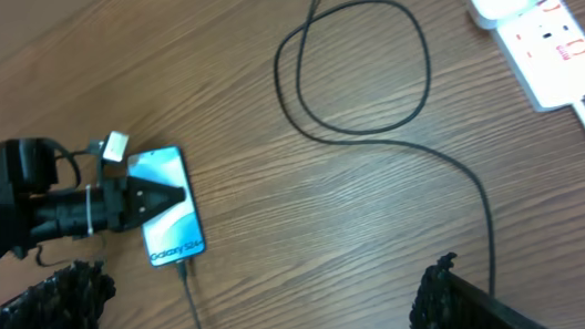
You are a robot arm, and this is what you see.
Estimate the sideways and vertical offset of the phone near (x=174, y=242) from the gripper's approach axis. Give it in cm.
The alignment correction needed for the phone near (x=174, y=242) in the gripper's frame is 12.6 cm to the left and 25.1 cm down.
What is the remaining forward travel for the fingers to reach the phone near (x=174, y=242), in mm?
The gripper's remaining advance to be level with the phone near (x=174, y=242) is 328 mm.
